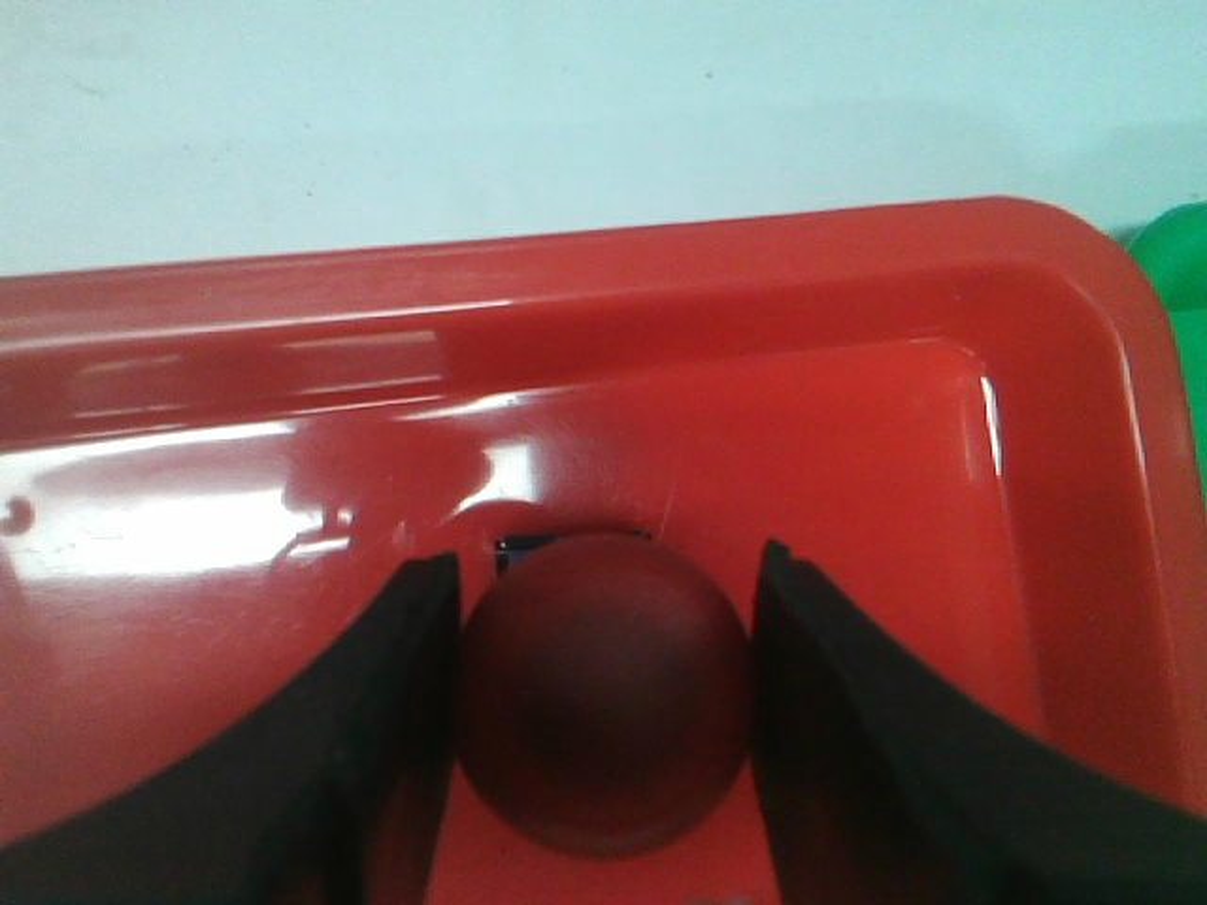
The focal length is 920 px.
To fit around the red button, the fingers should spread 4cm.
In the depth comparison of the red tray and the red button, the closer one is the red button.
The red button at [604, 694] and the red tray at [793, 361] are 12cm apart.
